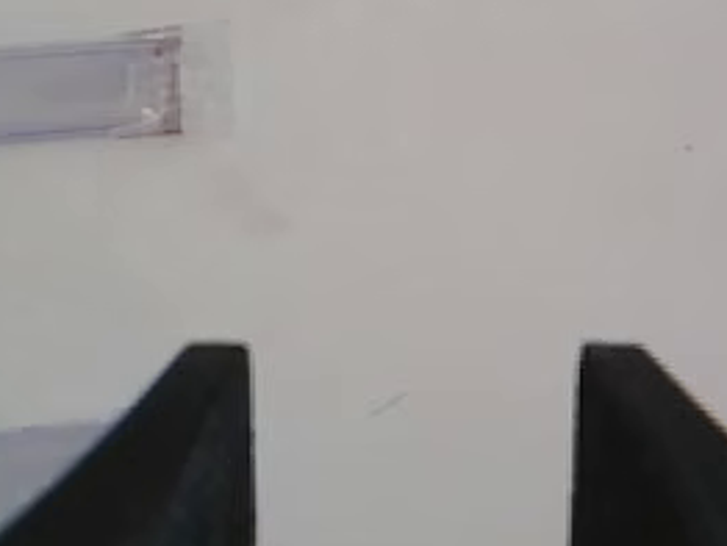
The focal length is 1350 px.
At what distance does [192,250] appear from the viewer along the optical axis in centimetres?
32.8

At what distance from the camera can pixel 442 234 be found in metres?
0.333

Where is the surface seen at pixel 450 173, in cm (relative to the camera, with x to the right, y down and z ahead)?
(2.2, -2.5, 34.3)

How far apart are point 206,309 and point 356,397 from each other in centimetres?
4.2

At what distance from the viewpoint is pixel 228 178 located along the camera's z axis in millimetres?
340

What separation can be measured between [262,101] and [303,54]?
2.0 cm

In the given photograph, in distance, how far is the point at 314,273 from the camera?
0.326 meters

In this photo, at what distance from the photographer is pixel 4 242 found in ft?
1.080

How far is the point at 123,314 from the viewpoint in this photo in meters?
0.319

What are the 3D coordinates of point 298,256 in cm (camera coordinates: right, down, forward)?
(-1.6, -0.4, 32.8)

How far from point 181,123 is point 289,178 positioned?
3.3 cm

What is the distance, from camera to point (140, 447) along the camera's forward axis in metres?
0.097

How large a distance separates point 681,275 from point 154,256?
5.05 inches

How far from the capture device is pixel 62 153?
0.343m

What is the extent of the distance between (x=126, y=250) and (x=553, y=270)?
4.07 inches

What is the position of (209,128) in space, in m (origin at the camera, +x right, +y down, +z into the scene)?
(-0.040, -0.037, 0.348)

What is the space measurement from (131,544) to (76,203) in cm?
25.8

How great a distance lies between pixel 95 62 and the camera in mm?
359
